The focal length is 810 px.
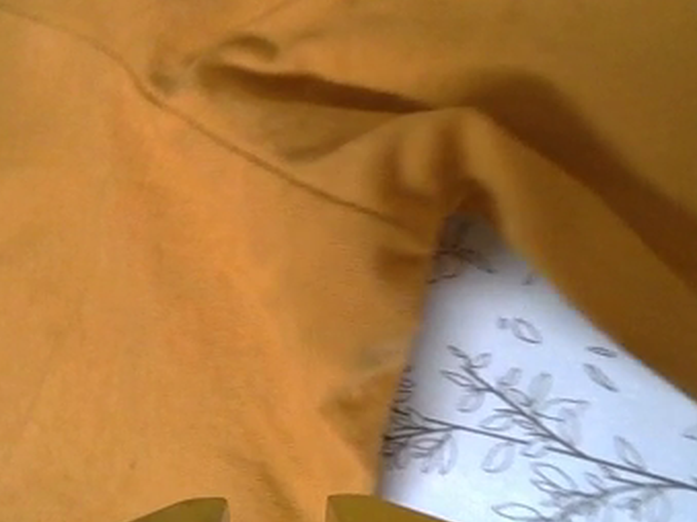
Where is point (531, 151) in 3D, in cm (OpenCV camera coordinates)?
(2.8, -1.7, 12.6)

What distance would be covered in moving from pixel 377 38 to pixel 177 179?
5.3 cm

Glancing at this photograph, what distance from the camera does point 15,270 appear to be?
19.8 cm

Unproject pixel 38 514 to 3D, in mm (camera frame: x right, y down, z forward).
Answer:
(-81, 66, 205)

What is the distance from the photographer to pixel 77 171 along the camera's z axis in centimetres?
18.5

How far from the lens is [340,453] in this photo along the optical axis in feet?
0.504

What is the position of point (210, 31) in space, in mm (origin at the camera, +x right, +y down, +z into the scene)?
(-29, -48, 164)

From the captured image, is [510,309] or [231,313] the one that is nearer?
[510,309]

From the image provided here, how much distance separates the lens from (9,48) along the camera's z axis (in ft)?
0.624

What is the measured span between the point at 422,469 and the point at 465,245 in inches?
1.71

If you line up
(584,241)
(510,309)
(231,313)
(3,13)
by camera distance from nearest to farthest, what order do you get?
(584,241)
(510,309)
(231,313)
(3,13)

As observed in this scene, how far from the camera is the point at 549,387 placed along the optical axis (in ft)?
0.468

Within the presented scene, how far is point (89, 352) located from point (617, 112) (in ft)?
0.423

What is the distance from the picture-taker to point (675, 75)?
0.128 m

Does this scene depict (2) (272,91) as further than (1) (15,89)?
No

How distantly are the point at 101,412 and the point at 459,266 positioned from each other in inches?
3.81

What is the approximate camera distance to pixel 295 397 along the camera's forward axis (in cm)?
15.8

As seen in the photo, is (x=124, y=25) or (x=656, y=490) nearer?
(x=656, y=490)

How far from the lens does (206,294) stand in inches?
6.69

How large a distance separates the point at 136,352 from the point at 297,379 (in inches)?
1.88

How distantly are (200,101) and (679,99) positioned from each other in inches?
3.49

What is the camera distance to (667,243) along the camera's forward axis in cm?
13.1

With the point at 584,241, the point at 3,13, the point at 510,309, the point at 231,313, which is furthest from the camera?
the point at 3,13
